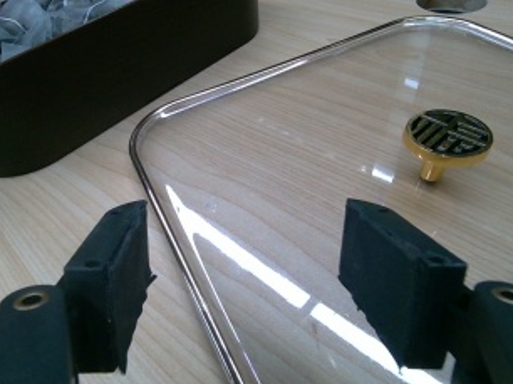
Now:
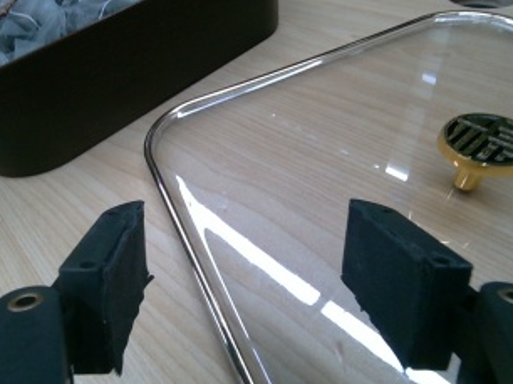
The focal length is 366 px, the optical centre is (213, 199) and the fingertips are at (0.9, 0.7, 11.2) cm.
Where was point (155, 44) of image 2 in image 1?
[139, 47]
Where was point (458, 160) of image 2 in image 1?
[421, 153]
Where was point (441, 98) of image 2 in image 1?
[411, 97]
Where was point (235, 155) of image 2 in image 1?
[217, 152]
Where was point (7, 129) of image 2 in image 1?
out of view
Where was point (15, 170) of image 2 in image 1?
[3, 170]
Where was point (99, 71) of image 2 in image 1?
[85, 73]
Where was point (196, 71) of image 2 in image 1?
[181, 73]
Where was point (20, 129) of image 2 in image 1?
[8, 130]
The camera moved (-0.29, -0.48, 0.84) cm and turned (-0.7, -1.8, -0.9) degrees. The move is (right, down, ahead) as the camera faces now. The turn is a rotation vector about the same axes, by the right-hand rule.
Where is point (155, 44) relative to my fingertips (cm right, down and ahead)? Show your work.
In image 1: (139, 47)
Lens distortion: small
Without the rotation = (139, 47) rotated by (0.7, 1.8, 0.9) degrees = (153, 42)
Parallax in x = 153 - 155 = -2 px, too small to triangulate
Estimated depth ≈ 21.4 cm
Right of the camera = (x - centre x) · depth / focal length = (155 - 213) · 21.4 / 366 = -3.4 cm
Down from the camera = (y - centre y) · depth / focal length = (44 - 199) · 21.4 / 366 = -9.1 cm
From the fingertips = (right, down, depth) - fingertips = (-3.4, -9.1, 21.4) - (0.9, 0.7, 11.2) = (-4.3, -9.8, 10.2) cm
Between the fingers? no
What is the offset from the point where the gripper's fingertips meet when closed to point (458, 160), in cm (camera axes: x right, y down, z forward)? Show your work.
In image 1: (421, 153)
Lens distortion: small
Without the rotation = (421, 153) rotated by (0.7, 1.8, 0.9) degrees = (438, 151)
Parallax in x = 438 - 458 = -20 px
Pixels from centre = 438 - 213 = 225 px
Depth = (focal length · move right - pixels from centre · move ahead) / parallax = (366 · (-0.29) - 225 · 0.84) / (-20) = (-106.14 - 189) / (-20) = -295.14 / (-20) = 14.8 cm
Right of the camera = (x - centre x) · depth / focal length = (458 - 213) · 14.8 / 366 = 9.9 cm
Down from the camera = (y - centre y) · depth / focal length = (160 - 199) · 14.8 / 366 = -1.6 cm
From the fingertips = (right, down, depth) - fingertips = (9.9, -1.6, 14.8) - (0.9, 0.7, 11.2) = (9.0, -2.3, 3.6) cm
Between the fingers? no
